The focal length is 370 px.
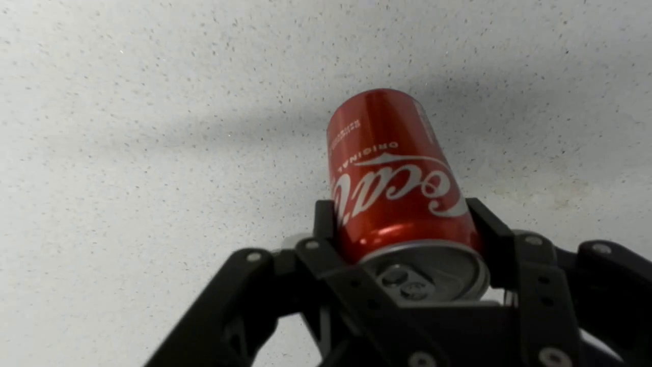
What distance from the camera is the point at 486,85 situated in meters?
0.331

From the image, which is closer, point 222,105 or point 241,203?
point 222,105

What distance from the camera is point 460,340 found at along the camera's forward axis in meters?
0.085

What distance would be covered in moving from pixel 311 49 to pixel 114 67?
0.548 ft

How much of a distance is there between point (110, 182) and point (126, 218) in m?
0.042

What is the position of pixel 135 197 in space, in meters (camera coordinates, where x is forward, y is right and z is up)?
(0.373, -0.193, -0.013)

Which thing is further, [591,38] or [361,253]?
[591,38]

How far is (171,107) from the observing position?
332mm

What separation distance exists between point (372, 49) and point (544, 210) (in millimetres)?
248

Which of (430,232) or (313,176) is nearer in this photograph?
(430,232)

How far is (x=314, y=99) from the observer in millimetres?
332

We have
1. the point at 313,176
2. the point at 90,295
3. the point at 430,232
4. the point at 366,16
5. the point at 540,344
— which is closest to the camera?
the point at 540,344

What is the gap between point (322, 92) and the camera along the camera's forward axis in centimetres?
32.9

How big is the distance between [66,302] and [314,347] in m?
0.296

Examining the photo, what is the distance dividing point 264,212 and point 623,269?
315mm

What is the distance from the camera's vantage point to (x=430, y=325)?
0.293 ft

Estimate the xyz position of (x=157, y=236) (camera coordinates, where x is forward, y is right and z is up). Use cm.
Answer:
(39.4, -18.1, -5.6)

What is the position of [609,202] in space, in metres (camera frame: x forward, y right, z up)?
(0.389, 0.292, -0.019)

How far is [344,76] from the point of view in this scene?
0.324 meters

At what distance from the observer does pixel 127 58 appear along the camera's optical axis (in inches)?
12.31

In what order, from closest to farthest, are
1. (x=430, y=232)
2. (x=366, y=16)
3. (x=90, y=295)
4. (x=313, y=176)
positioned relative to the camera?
1. (x=430, y=232)
2. (x=366, y=16)
3. (x=313, y=176)
4. (x=90, y=295)

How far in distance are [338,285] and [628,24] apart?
364mm

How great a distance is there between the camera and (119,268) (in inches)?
16.24
